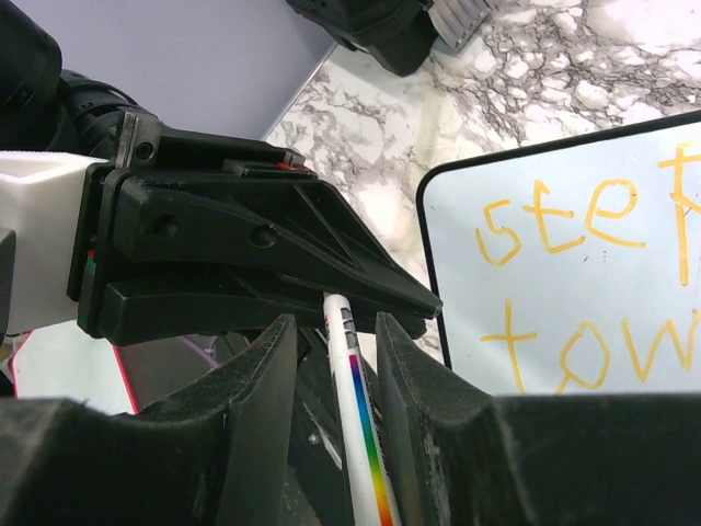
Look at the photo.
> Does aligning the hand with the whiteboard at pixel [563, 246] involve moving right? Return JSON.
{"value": true}
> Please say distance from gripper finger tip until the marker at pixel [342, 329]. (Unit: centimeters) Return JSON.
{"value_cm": 0.4}
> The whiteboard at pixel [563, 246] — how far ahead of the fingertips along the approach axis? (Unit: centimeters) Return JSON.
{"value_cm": 10.0}
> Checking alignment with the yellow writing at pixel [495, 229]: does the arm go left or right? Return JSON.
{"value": "right"}
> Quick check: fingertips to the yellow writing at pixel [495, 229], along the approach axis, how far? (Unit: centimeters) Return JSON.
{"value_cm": 12.2}
